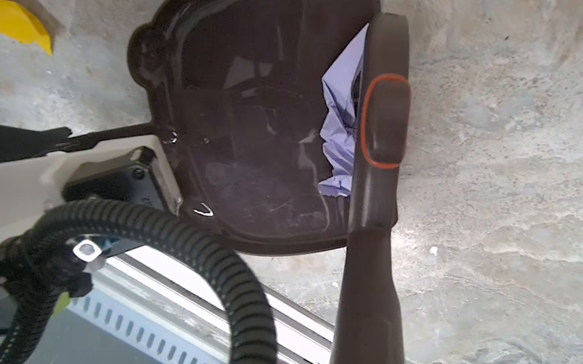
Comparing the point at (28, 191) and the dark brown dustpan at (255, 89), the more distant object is the dark brown dustpan at (255, 89).
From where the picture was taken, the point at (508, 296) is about 26.6 centimeters away.
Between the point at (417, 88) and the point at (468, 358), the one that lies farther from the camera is the point at (468, 358).
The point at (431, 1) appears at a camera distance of 23.2 centimeters.
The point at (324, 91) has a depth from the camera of 23.4 centimeters.
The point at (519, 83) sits 22.8 centimeters from the camera.
